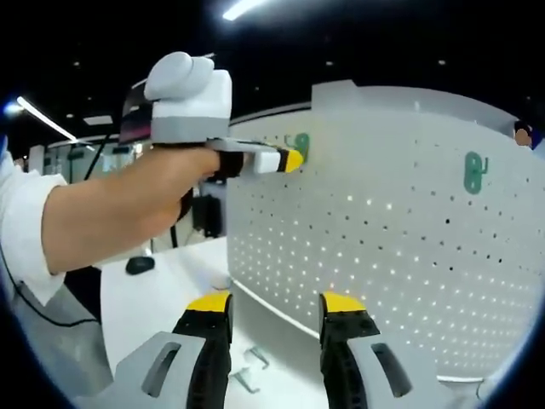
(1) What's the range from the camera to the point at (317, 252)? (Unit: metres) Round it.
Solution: 0.25
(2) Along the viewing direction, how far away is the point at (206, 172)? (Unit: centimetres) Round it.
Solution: 14
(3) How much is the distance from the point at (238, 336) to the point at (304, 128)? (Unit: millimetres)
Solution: 362
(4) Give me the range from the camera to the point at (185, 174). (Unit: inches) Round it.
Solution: 5
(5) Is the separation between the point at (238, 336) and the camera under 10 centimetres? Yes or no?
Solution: no
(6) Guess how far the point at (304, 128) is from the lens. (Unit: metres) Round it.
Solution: 0.24
